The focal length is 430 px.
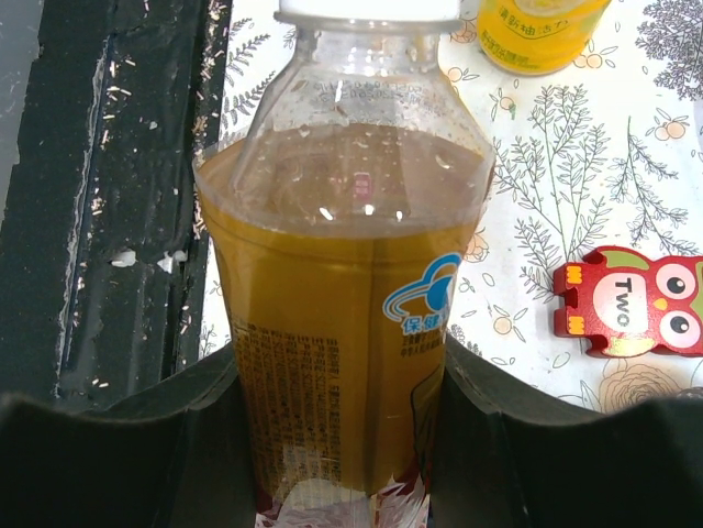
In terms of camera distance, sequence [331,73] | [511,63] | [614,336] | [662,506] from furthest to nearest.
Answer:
[511,63], [614,336], [331,73], [662,506]

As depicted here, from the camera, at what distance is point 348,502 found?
0.101 metres

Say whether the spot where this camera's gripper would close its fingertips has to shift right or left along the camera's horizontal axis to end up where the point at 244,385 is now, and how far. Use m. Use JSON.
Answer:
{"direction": "left", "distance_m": 0.021}

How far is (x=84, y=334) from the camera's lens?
25.6 centimetres

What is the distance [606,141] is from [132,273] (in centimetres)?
29.1

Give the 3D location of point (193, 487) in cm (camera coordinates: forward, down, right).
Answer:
(6.4, 3.3, -2.4)

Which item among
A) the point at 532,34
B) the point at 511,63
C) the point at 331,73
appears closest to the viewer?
the point at 331,73

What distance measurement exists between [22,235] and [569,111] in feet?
1.137

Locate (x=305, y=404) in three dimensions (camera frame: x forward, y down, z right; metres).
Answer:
(0.085, 0.027, -0.009)

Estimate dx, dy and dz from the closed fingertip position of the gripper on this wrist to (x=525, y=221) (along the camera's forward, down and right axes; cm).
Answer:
(9.0, -4.5, 9.8)

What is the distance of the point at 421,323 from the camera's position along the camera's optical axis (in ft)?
0.251

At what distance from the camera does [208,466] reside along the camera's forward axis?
7.0cm

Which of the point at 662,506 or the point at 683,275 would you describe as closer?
the point at 662,506

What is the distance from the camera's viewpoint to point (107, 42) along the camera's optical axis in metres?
0.302

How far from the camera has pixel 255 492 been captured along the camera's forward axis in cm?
10.4

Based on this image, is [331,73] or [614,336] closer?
[331,73]

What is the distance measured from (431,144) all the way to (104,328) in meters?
0.252

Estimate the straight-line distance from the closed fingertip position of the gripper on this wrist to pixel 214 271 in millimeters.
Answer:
132

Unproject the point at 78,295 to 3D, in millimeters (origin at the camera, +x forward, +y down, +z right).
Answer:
(262, 16, -167)

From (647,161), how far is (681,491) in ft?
0.859

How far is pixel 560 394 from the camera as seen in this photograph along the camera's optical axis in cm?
21.8

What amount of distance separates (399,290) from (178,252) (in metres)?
0.226

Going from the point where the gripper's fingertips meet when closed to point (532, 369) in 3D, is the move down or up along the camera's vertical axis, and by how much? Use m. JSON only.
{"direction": "down", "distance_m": 0.033}

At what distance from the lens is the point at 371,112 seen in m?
0.070

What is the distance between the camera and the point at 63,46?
0.996 feet

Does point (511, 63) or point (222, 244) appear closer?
point (222, 244)

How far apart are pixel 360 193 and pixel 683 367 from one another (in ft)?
0.753
